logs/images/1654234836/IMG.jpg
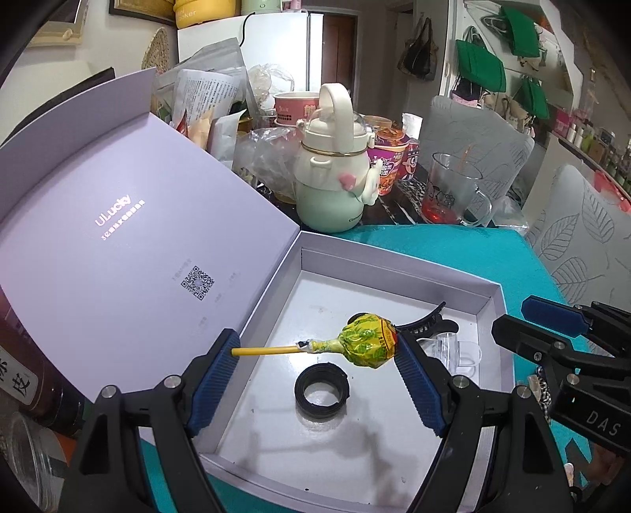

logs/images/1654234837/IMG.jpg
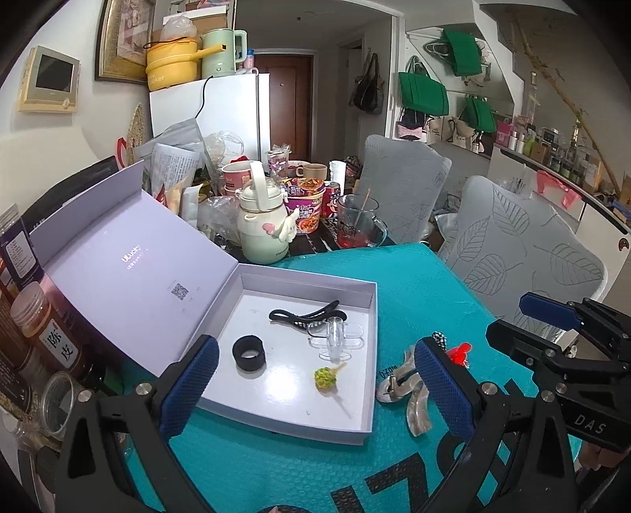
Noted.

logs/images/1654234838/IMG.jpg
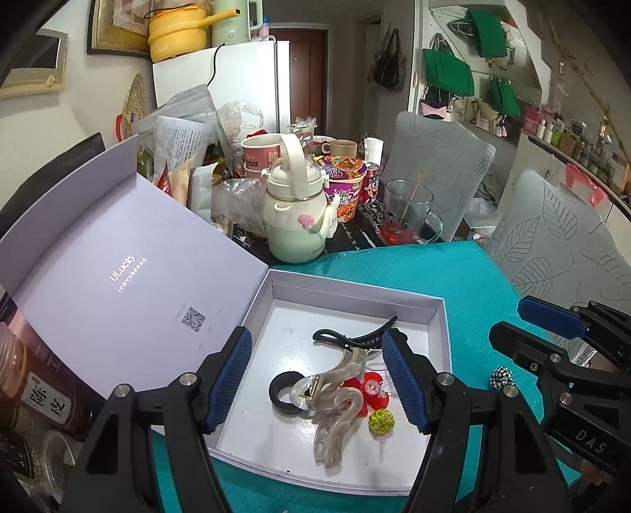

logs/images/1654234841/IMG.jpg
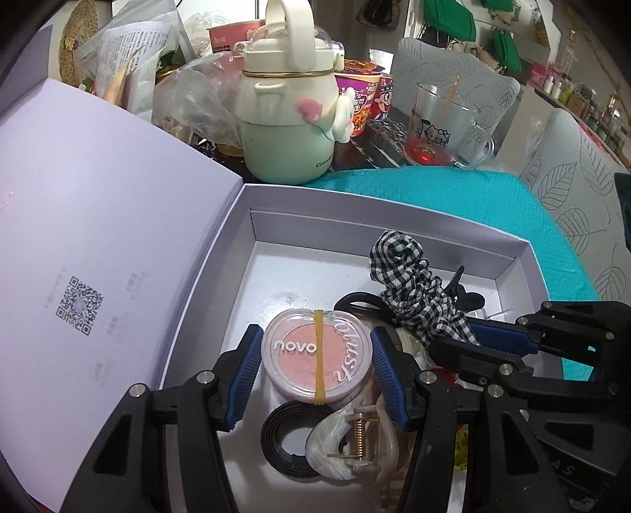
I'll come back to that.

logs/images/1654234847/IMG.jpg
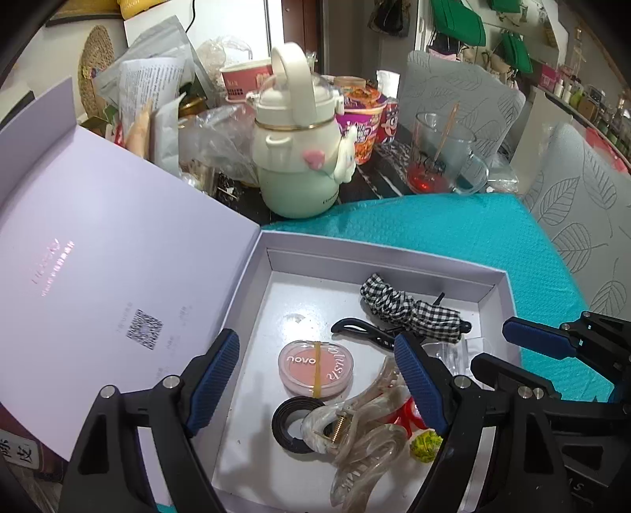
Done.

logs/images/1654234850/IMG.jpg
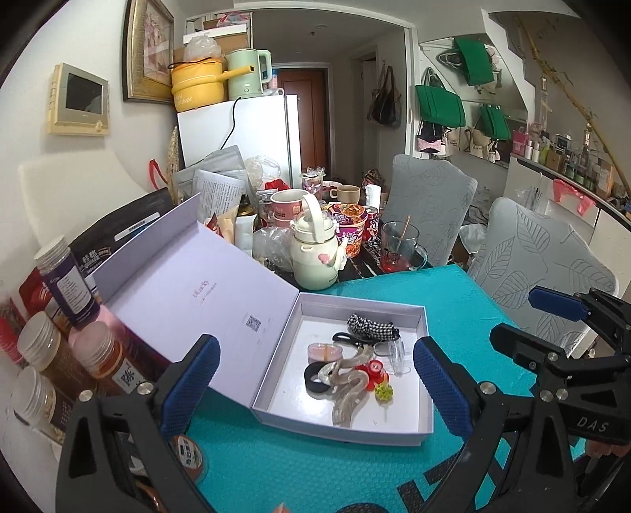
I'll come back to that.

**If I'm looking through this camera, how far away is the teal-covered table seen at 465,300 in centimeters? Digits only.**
43.9

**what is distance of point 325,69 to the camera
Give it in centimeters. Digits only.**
283.8

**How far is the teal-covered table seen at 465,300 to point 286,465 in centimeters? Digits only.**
45.3

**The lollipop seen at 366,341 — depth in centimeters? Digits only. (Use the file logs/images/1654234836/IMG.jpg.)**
10.1

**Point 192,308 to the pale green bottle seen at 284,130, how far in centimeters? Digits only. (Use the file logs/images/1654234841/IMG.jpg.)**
15.6

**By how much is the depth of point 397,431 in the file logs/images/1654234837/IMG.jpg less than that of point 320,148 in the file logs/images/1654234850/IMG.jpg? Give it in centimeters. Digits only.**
352.2

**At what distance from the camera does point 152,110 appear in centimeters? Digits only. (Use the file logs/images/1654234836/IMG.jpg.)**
32.6

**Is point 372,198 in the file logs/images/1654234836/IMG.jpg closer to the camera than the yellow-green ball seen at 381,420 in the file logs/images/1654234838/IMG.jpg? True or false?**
false

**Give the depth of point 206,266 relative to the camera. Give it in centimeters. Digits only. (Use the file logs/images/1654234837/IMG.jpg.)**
32.9

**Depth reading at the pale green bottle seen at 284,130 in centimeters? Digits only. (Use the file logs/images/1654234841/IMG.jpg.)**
17.7

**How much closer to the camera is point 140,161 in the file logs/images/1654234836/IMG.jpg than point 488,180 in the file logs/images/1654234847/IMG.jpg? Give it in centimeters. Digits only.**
99.7

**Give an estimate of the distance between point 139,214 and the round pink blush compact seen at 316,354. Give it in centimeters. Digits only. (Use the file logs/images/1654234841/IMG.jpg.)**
10.7

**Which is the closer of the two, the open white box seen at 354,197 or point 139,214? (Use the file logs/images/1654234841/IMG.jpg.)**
point 139,214

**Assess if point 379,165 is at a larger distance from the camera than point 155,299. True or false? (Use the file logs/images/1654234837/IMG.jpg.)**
true

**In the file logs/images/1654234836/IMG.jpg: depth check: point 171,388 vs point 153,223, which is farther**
point 153,223

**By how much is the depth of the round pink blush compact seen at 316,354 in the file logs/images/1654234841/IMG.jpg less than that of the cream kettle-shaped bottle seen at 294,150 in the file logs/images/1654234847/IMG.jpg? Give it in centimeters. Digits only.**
9.5

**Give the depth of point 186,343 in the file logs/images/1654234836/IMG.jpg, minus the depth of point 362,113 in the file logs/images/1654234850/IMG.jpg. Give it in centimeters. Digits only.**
-244.3

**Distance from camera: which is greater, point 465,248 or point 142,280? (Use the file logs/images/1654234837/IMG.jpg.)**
point 465,248

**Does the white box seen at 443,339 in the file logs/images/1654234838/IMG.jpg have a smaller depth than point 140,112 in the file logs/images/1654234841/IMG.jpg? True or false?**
false

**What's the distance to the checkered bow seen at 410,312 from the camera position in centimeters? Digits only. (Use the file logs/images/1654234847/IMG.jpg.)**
16.7

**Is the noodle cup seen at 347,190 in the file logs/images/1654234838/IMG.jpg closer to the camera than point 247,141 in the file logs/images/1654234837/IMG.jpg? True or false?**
true

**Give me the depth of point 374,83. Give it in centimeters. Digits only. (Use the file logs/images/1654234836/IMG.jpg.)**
241.9

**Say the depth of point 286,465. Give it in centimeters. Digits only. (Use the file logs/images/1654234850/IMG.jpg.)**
22.9

